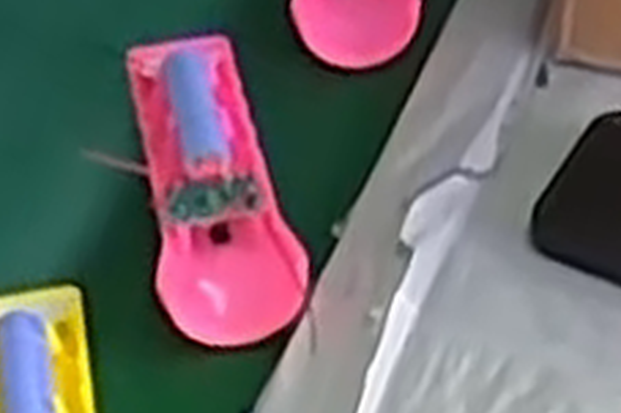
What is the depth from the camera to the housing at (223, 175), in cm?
67.5
